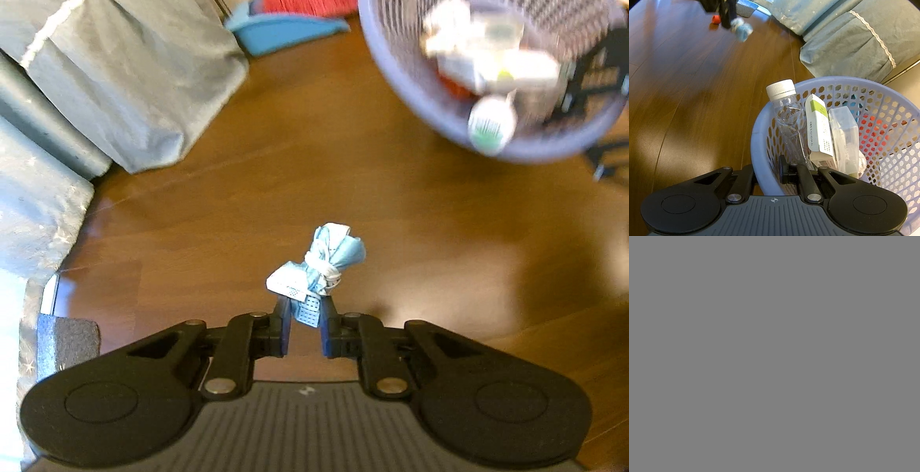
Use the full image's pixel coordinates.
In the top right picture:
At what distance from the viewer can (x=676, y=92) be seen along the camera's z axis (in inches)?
7.33

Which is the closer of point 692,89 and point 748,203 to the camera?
point 748,203

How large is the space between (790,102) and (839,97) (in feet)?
0.297

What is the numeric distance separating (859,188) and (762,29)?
2.260ft

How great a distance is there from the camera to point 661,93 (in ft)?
0.553

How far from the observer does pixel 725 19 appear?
0.149 m

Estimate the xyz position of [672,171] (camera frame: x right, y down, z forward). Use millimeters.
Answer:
(-131, 54, 141)

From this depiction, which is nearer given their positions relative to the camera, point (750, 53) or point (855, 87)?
point (855, 87)

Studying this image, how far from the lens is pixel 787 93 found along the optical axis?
0.377ft

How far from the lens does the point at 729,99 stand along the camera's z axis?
243mm

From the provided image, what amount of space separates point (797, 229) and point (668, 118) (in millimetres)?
217

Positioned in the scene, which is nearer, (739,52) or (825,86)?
(825,86)

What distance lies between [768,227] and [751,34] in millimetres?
571

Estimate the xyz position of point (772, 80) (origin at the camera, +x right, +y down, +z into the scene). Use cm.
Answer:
(0.4, -13.8, 34.3)

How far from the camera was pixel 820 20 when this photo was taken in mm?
485

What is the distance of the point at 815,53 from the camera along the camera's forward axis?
471mm

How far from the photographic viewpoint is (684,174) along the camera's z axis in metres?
0.150
